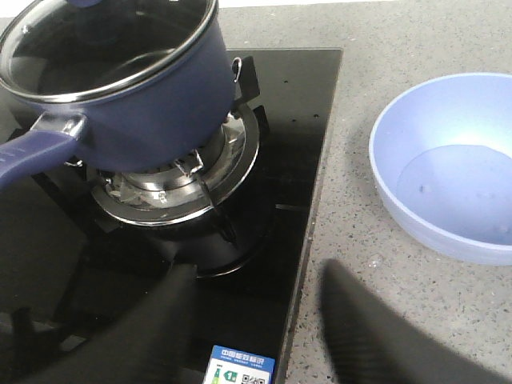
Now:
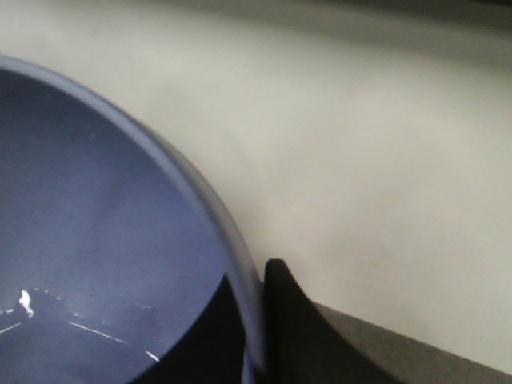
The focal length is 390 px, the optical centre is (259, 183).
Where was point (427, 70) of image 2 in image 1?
out of view
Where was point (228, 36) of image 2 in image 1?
out of view
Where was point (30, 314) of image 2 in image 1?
out of view
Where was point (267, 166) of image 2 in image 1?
out of view
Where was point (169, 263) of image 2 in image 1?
out of view
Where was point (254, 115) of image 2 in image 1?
out of view
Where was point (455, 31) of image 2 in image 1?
out of view
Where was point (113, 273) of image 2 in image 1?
out of view
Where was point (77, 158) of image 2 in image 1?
out of view
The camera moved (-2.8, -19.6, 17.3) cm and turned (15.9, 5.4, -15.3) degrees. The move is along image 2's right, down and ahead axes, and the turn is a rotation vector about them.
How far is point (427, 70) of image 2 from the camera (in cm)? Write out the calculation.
In image 1: out of view, so can't triangulate
Estimated depth ≈ 26.7 cm
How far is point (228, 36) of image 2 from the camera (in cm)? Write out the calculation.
In image 1: out of view, so can't triangulate
Estimated depth ≈ 30.0 cm
